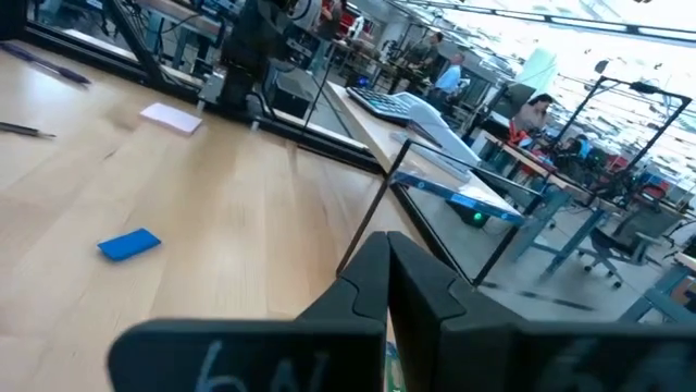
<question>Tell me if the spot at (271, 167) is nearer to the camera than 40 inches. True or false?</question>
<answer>true</answer>
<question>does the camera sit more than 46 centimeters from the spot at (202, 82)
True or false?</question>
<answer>true</answer>
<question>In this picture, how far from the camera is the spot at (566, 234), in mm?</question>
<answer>That's 2833 millimeters.</answer>
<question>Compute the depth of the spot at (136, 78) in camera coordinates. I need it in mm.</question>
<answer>Its depth is about 643 millimeters.</answer>
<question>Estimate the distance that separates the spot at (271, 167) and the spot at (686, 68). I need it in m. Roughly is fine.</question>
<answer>It's about 3.66 meters.</answer>
